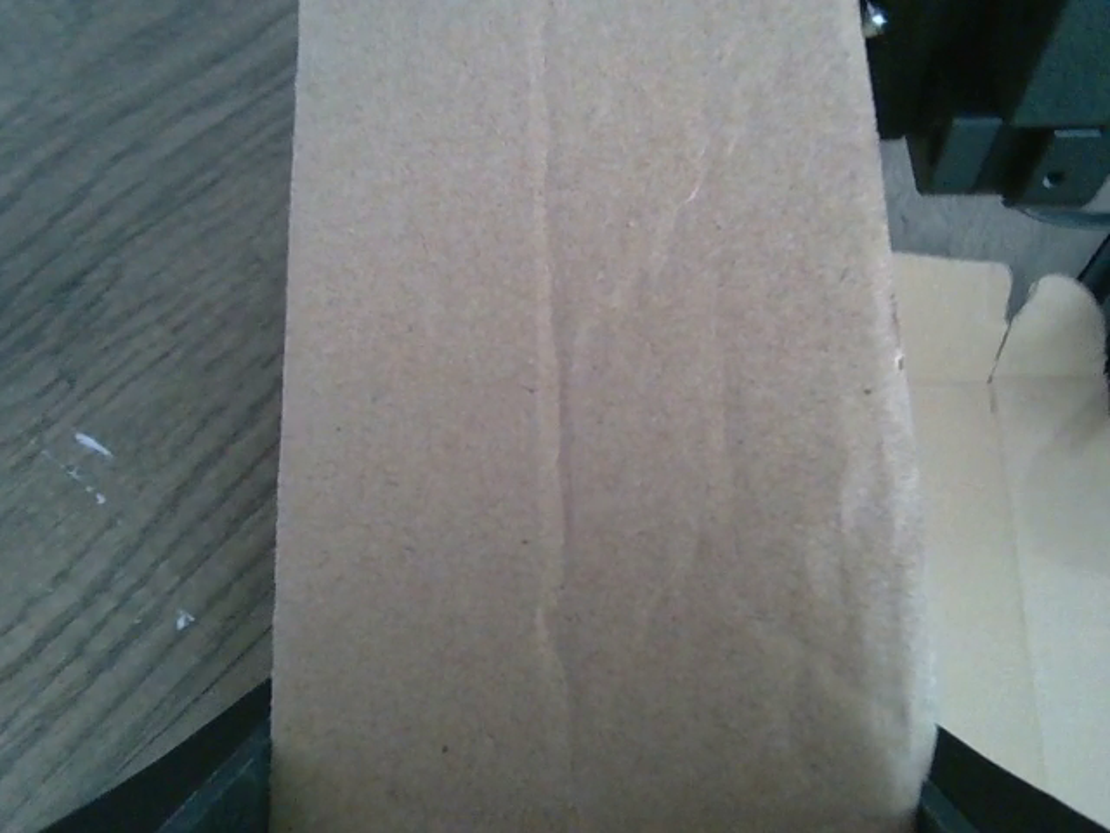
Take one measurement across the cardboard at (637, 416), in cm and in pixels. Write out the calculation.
Actual size ≈ 6.3 cm
Edges: (285, 416), (907, 416)
Apparent size = 907 - 285 = 622 px
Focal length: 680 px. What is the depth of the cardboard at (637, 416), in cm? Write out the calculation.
Distance = focal length * actual size / apparent size = 680 * 6.3 / 622 = 6.9 cm
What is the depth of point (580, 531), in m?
0.069
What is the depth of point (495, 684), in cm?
6.7
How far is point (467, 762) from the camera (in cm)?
6.6
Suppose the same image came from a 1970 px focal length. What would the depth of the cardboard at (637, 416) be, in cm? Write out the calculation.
Distance = focal length * actual size / apparent size = 1970 * 6.3 / 622 = 20.0 cm
